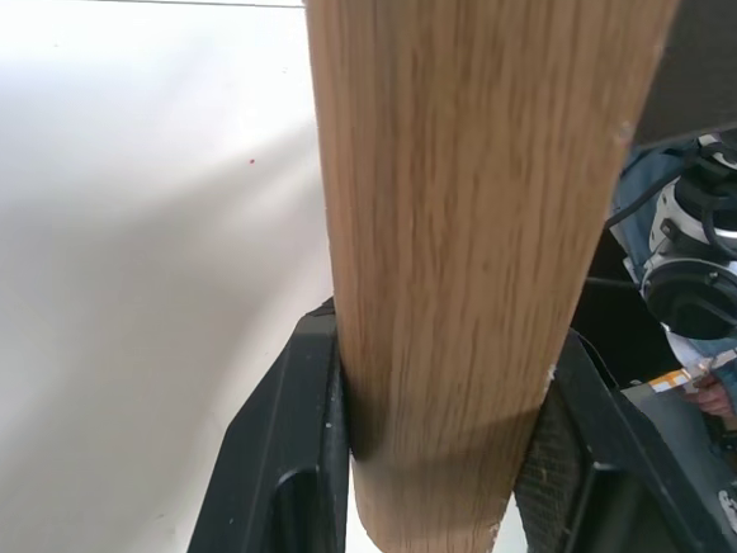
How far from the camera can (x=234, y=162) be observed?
0.991 feet

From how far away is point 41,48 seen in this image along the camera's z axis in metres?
0.254

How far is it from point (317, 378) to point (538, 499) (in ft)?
0.121

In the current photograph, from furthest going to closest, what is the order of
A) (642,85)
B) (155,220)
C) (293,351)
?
(155,220) → (293,351) → (642,85)

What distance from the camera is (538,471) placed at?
72 mm

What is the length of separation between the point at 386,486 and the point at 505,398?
30mm

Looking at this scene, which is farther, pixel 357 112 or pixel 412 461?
pixel 412 461

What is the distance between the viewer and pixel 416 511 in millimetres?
89

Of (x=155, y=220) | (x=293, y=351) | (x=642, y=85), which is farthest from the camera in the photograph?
(x=155, y=220)

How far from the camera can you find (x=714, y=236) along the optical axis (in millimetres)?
295

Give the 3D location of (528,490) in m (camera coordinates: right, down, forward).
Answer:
(0.025, 0.033, 0.077)

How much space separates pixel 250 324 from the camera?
0.802 feet

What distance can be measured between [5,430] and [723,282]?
1.213ft

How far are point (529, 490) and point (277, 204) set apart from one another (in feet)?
0.836

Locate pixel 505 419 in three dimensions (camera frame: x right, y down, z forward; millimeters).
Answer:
(19, 20, 70)

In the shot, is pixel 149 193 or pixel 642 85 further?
pixel 149 193

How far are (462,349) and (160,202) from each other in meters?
0.224

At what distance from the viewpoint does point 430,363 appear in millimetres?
64

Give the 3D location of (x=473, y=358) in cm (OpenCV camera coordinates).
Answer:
(1.3, 1.0, 6.4)

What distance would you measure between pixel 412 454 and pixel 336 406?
1.7cm

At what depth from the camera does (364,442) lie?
78mm

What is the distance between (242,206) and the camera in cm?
28.6
